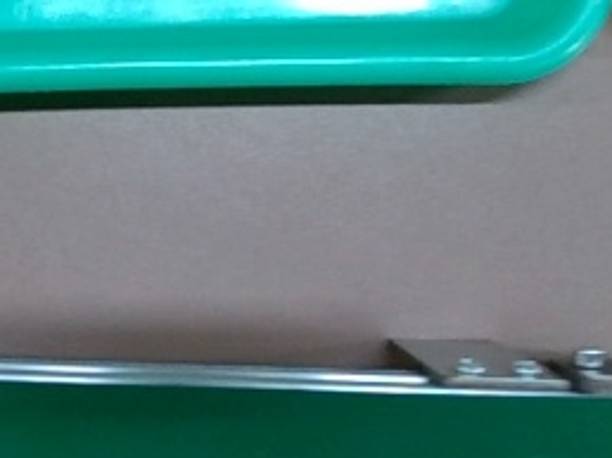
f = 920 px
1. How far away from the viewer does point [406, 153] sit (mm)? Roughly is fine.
302
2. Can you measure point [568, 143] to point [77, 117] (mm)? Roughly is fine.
154
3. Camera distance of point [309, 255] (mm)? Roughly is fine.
301
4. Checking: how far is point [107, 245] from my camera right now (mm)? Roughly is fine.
296
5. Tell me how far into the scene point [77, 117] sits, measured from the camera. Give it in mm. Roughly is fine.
294
